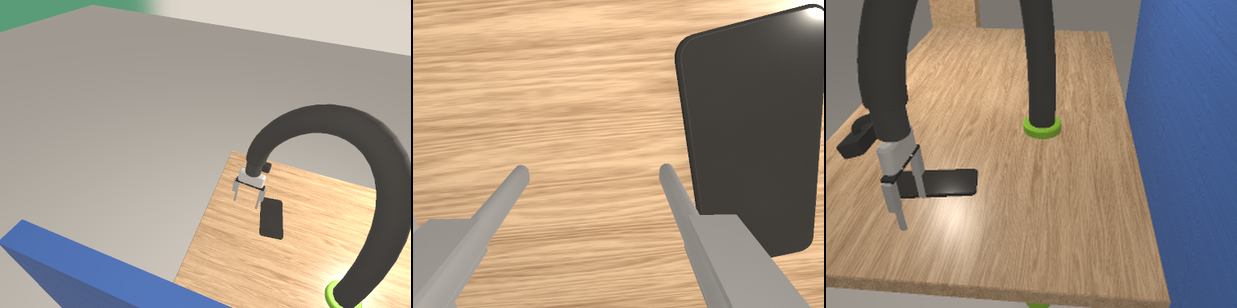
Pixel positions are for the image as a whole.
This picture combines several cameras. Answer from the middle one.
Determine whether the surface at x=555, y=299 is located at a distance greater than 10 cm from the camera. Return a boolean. True
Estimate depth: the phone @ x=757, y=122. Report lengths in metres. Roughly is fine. 0.14 m
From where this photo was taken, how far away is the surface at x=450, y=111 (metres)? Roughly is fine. 0.14 m
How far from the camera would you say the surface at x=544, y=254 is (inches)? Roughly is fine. 7 in
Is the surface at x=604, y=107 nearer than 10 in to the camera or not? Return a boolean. True
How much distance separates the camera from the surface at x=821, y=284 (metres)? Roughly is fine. 0.20 m
